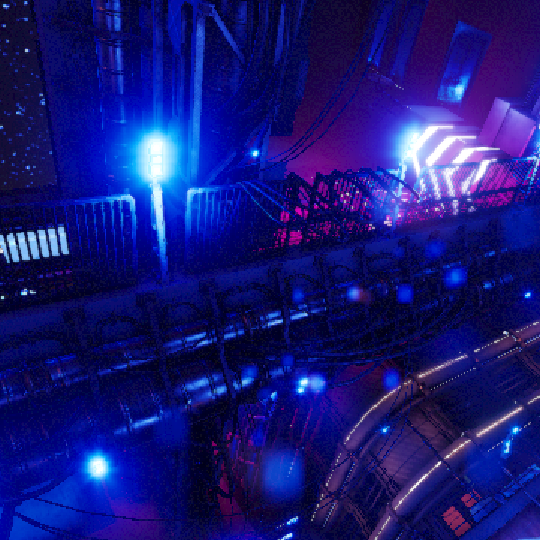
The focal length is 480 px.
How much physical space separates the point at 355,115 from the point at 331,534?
51.7 metres

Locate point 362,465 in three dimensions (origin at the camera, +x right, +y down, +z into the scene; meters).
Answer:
(5.68, 12.02, 27.40)

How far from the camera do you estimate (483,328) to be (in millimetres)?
33084

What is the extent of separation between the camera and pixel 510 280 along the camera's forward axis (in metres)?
18.8

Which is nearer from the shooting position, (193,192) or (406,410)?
(193,192)

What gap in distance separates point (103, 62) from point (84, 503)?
2366 cm

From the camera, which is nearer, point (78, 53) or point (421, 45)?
point (78, 53)

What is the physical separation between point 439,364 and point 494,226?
12705mm

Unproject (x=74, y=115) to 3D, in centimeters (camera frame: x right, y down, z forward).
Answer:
(-537, -419, 1521)

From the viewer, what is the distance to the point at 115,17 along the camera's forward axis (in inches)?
529

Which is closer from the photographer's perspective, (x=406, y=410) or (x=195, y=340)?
(x=195, y=340)

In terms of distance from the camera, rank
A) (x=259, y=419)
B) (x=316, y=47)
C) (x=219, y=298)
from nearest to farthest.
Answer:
1. (x=219, y=298)
2. (x=259, y=419)
3. (x=316, y=47)

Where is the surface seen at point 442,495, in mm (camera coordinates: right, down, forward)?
(8870, 11684, 22417)

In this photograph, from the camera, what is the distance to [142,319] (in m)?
12.0

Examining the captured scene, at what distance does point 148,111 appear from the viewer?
14.8 meters

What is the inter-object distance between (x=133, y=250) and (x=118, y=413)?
12.3 feet

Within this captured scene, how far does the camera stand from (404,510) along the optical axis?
23.4 m

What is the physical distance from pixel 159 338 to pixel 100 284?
170 cm

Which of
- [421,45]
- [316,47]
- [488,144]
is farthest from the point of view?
[316,47]

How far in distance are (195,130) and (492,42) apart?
167 feet

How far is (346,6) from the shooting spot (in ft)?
243

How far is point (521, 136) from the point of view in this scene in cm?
4255

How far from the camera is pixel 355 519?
97.6ft
